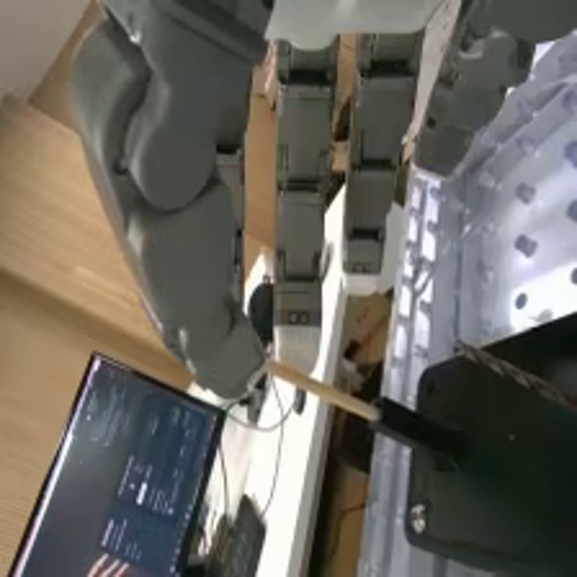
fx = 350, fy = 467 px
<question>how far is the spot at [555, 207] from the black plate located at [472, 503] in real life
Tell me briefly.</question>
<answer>About 11 centimeters, straight-line.</answer>
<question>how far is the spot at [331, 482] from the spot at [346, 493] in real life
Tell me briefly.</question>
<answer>About 14 centimeters, straight-line.</answer>
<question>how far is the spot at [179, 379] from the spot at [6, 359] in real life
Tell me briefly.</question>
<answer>About 107 centimeters, straight-line.</answer>
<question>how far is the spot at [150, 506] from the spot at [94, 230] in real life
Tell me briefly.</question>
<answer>About 203 centimeters, straight-line.</answer>
